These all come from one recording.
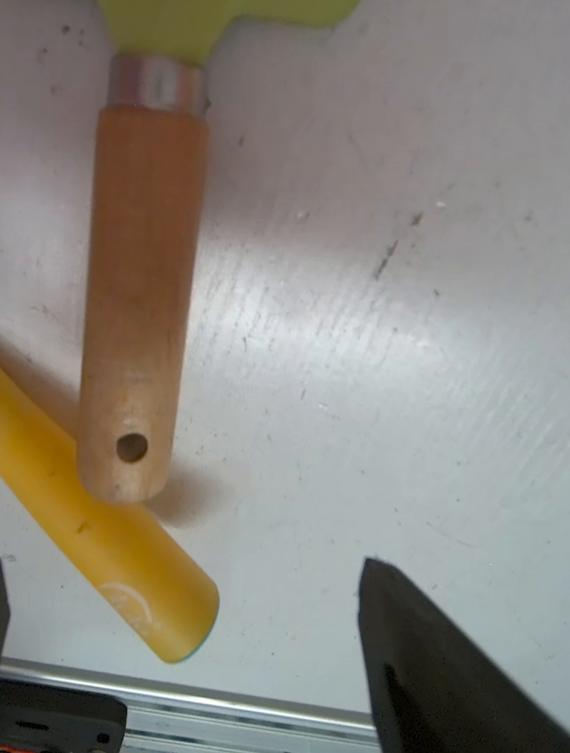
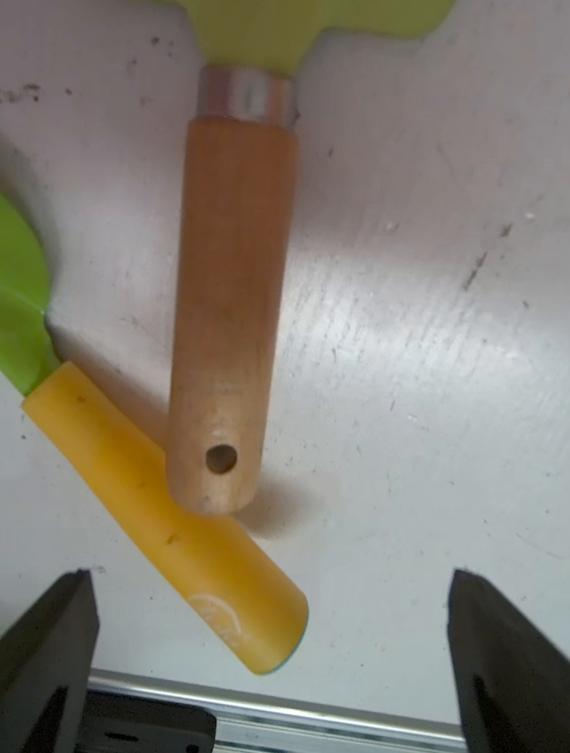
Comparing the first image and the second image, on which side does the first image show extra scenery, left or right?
Right.

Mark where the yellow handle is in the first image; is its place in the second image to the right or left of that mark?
Right.

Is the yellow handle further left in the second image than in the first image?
No.

